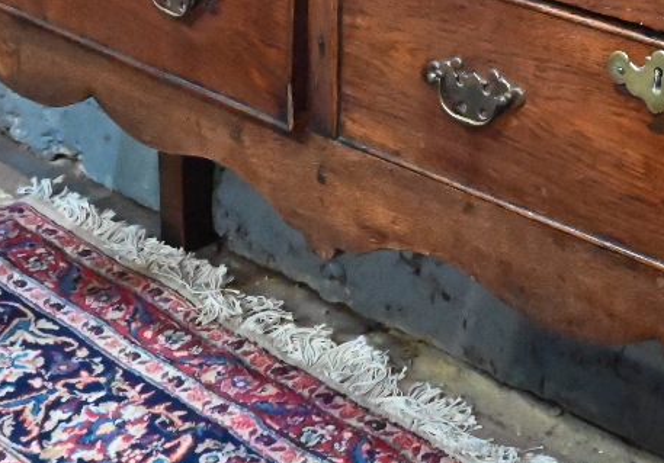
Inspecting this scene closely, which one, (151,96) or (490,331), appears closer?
(151,96)

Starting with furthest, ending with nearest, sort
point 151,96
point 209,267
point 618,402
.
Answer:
point 209,267, point 618,402, point 151,96

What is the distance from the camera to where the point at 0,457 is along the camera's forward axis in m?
1.82

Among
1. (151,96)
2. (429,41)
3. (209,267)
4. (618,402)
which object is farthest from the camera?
(209,267)

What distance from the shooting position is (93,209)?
94.9 inches

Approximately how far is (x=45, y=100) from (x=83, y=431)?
0.49 meters

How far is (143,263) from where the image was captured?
2.27 metres

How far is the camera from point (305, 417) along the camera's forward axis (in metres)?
1.90

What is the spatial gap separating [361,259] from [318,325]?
0.12 m

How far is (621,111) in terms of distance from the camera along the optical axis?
1045 mm

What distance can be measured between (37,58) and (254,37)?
388 millimetres

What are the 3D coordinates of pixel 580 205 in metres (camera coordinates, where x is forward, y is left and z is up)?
(1.11, -0.20, 0.02)

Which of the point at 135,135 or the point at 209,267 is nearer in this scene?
the point at 135,135

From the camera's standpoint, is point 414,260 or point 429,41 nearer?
point 429,41

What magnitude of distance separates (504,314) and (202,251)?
59 centimetres

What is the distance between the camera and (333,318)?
7.08ft

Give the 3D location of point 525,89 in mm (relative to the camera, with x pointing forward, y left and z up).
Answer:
(1095, -154, 113)

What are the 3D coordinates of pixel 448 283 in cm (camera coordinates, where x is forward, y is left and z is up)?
(204, -17, -8)

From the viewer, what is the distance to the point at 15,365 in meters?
2.00

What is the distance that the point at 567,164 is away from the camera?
1.10 metres

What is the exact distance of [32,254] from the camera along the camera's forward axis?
89.5 inches

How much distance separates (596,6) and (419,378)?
3.50 feet

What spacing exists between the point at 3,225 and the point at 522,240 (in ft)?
4.54
